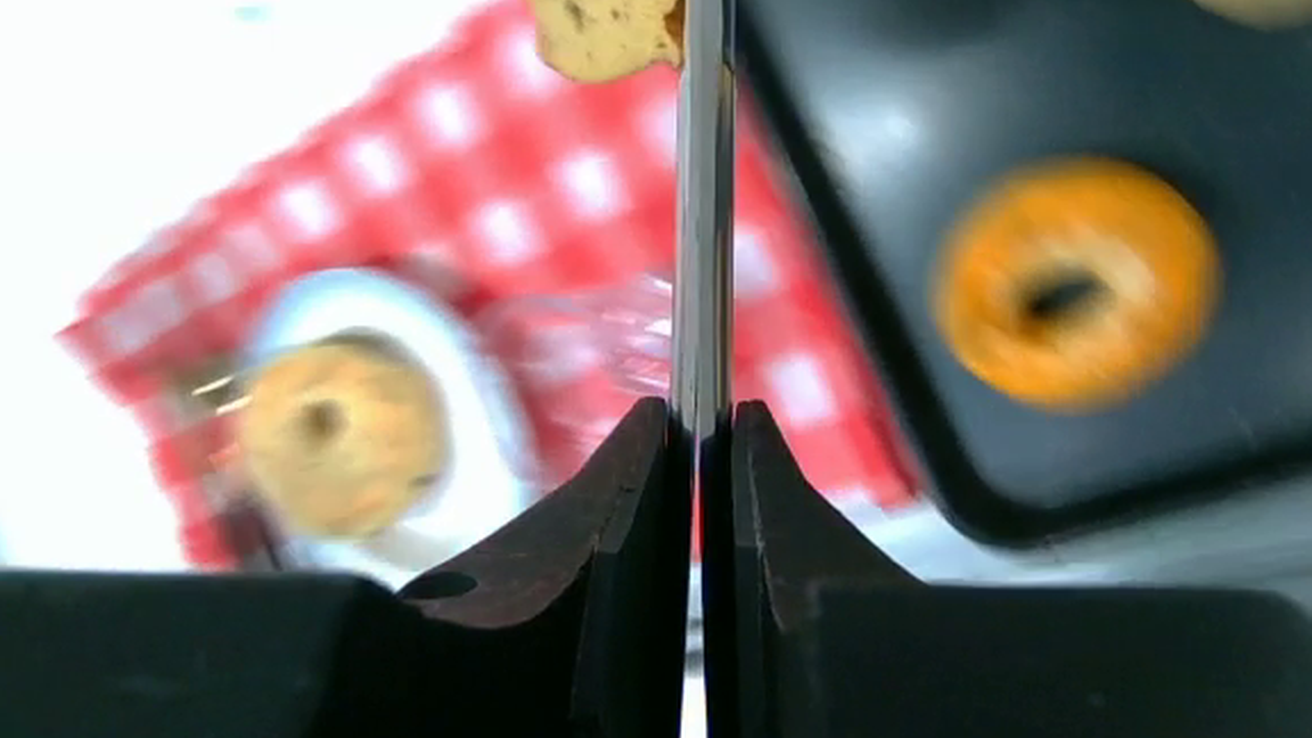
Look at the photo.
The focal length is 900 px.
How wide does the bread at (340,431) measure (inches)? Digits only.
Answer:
4.4
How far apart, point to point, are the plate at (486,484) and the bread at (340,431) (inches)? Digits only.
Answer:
3.3
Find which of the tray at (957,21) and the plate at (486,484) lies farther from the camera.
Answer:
plate
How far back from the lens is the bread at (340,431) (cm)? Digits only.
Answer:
48.3
